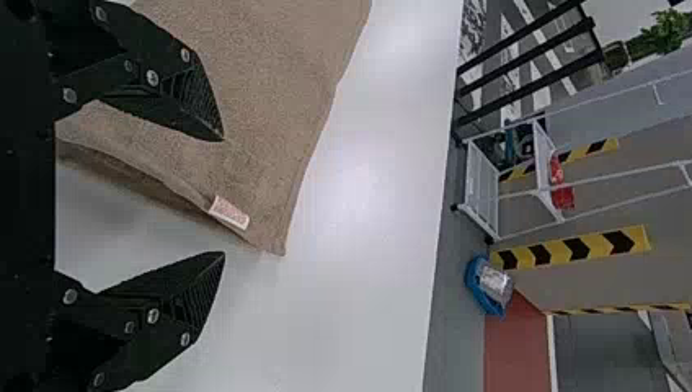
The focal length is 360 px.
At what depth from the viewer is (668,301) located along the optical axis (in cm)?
198.0

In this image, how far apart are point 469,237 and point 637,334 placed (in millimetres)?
3743

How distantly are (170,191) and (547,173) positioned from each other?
6.735 feet

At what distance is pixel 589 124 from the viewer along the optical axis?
2209 millimetres

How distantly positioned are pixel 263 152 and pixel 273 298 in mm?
117

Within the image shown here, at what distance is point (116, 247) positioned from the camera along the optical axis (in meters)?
0.21

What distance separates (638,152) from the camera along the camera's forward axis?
1894 millimetres

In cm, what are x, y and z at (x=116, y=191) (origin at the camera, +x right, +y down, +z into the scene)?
(-14.3, -0.2, 21.4)

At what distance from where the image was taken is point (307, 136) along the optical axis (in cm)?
33.4

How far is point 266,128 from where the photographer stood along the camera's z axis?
0.992 feet

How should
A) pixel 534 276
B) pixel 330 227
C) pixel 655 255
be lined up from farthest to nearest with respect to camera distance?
pixel 534 276
pixel 655 255
pixel 330 227

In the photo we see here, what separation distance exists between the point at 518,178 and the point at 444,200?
682mm

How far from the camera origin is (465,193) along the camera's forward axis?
6.883ft

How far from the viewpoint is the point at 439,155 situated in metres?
0.50

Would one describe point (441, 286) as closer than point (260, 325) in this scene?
No

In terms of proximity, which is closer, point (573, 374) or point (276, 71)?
point (276, 71)

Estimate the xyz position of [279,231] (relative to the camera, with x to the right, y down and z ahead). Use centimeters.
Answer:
(-5.6, 2.8, 27.6)

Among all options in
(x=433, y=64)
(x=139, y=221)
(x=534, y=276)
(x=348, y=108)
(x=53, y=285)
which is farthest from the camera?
(x=534, y=276)

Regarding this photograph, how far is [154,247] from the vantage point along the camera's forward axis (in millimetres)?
220

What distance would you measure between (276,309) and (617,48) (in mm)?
11096

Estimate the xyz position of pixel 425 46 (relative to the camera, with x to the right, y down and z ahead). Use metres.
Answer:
(0.119, -0.239, 0.570)

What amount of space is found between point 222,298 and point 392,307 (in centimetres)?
17.3

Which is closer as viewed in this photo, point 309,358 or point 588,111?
point 309,358
